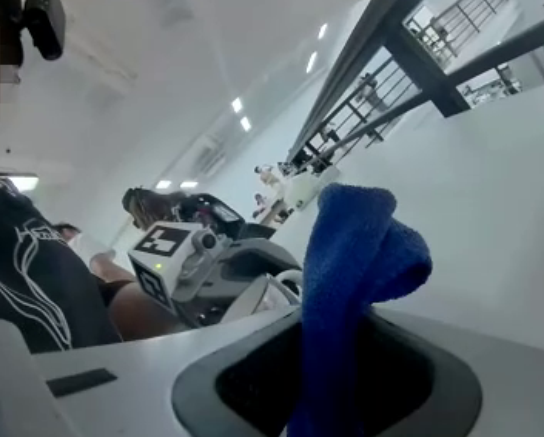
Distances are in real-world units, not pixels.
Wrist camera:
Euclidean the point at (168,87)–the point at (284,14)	239 centimeters.
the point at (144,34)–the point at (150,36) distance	11 centimeters.
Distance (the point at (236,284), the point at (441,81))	57 centimeters.
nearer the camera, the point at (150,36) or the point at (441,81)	The point at (441,81).
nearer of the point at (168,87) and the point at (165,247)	The point at (165,247).
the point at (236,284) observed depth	25 centimeters.
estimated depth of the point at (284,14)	336 centimeters.
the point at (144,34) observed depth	261 centimeters.
